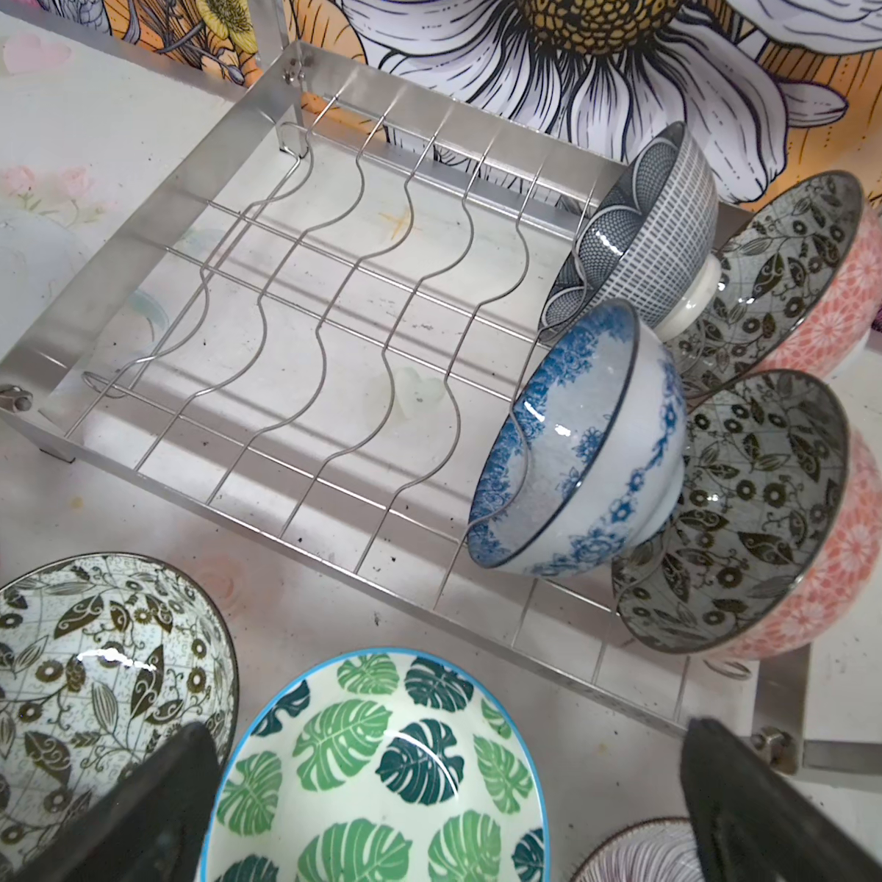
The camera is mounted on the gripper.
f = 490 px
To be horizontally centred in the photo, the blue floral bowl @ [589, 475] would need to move left.
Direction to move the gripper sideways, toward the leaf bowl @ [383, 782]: left.
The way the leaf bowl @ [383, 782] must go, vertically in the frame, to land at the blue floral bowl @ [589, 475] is up.
